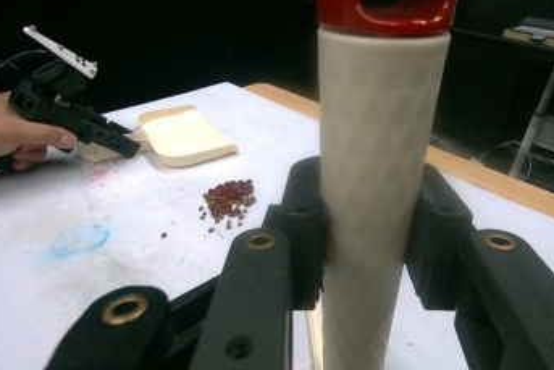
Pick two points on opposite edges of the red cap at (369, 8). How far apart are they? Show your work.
True span ≈ 2.5 cm
Opposite edges: (318, 8), (454, 8)
Span in the image = 454 - 318 = 136 px
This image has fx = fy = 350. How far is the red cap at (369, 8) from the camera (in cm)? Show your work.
Depth = focal length · true span / span in the image = 350 · 2.5 / 136 = 6.4 cm
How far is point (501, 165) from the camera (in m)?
1.754
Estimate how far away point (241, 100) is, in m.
0.670
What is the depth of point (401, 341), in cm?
28.3
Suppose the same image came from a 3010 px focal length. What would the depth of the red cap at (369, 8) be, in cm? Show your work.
Depth = focal length · true span / span in the image = 3010 · 2.5 / 136 = 55.3 cm
